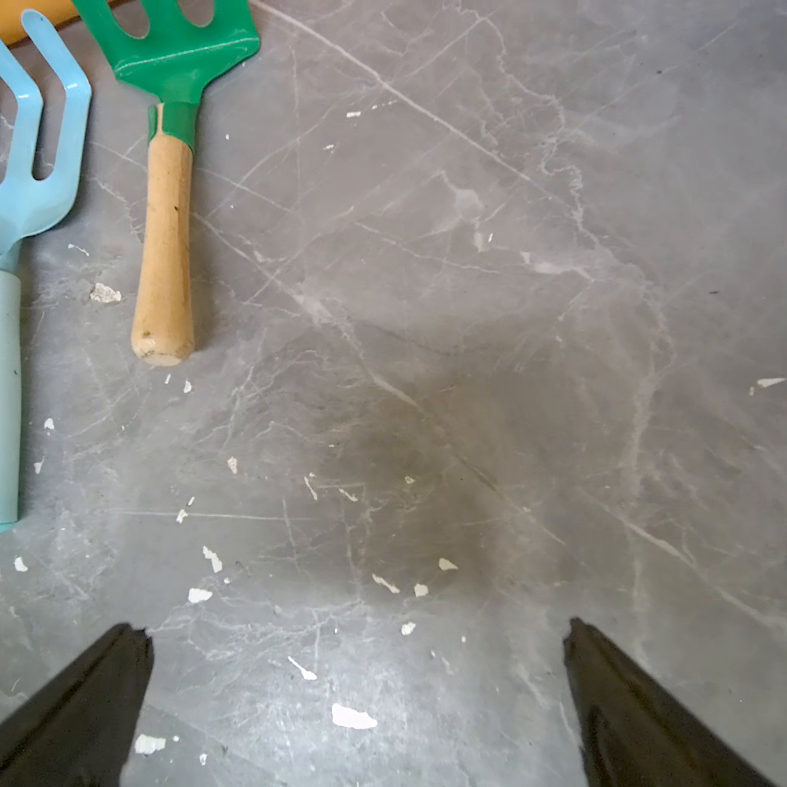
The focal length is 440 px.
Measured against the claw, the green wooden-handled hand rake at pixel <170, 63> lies left.
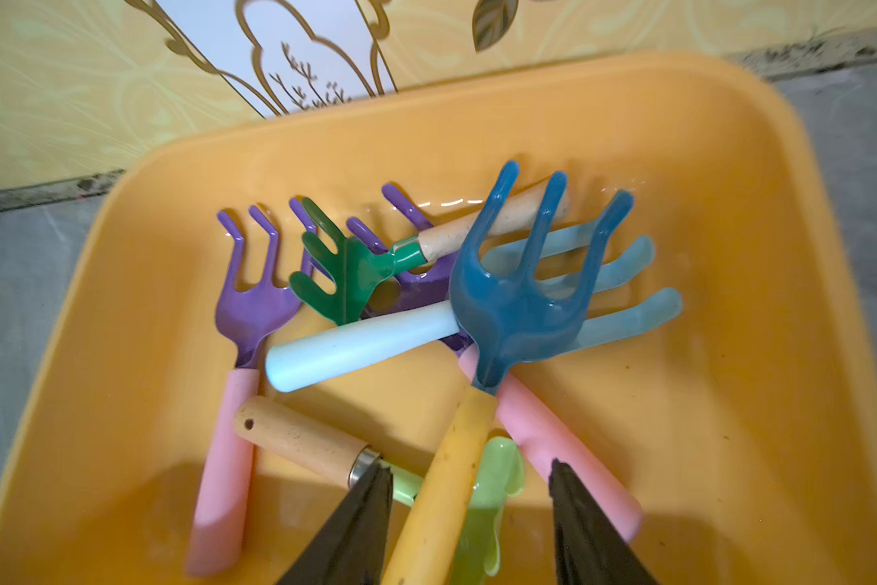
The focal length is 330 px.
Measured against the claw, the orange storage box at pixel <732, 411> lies right.
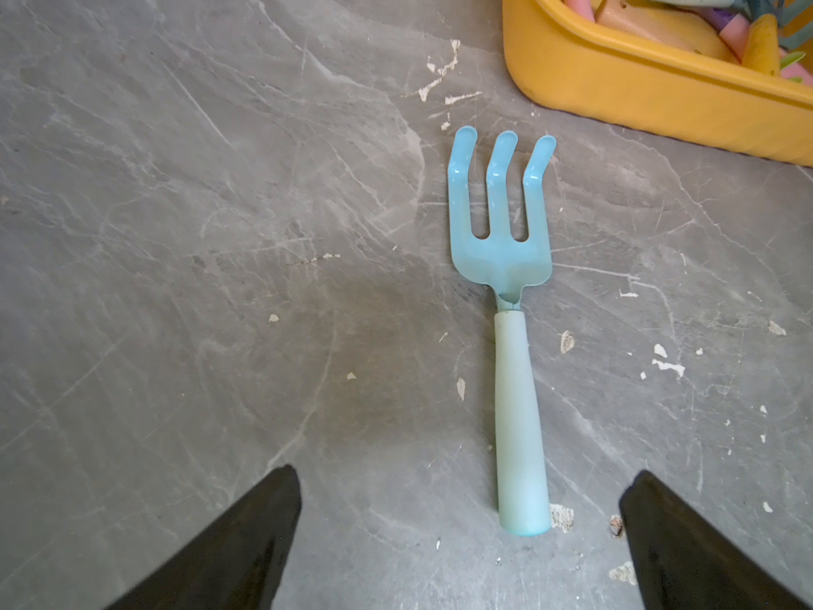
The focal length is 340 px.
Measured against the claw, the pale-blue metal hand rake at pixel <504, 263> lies right.
